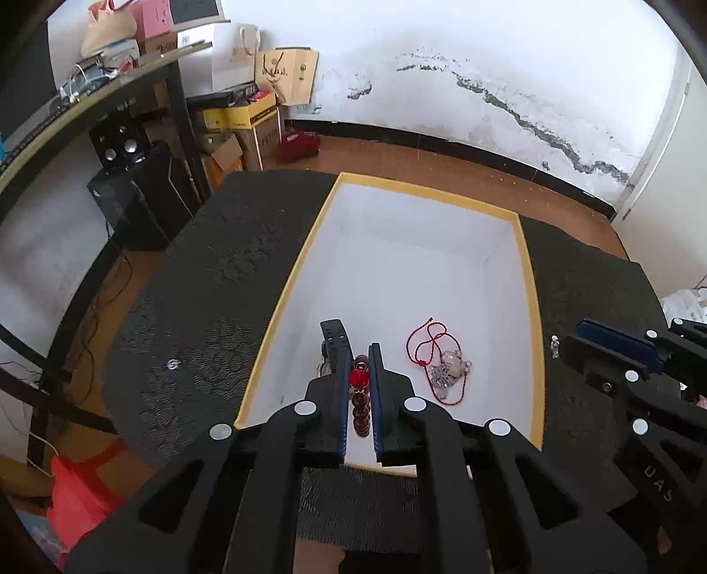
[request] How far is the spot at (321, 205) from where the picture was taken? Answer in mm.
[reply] Roughly 451 mm
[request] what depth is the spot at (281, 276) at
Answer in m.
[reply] Roughly 0.361 m
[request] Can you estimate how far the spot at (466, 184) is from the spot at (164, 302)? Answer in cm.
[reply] Roughly 142.3 cm
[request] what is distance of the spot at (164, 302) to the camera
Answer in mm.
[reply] Roughly 326 mm
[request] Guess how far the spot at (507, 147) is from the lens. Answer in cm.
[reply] Roughly 128.2 cm
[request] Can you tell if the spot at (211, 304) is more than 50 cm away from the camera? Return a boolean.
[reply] False
